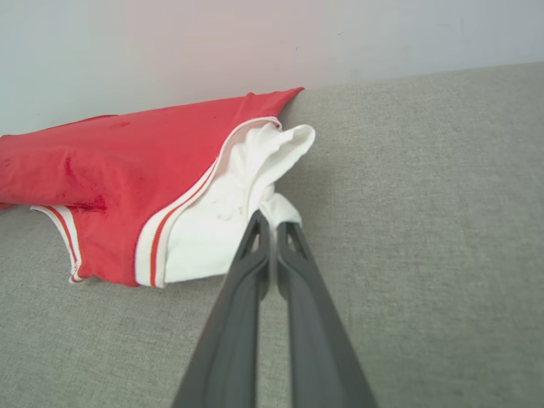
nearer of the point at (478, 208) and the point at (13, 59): The point at (478, 208).
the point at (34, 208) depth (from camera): 26.1 cm.
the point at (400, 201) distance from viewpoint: 18.4 cm.
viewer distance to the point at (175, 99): 55.2 cm.
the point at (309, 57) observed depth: 44.6 cm.
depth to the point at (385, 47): 41.6 cm.
